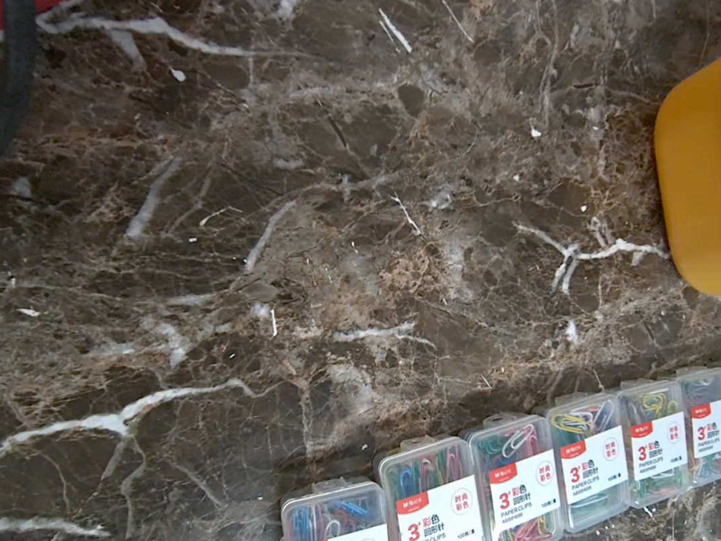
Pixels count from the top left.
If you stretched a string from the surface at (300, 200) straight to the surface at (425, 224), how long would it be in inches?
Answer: That's roughly 2.9 inches.
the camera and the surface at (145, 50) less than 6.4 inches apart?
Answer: No.
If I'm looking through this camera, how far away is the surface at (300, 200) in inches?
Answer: That's 9.5 inches.
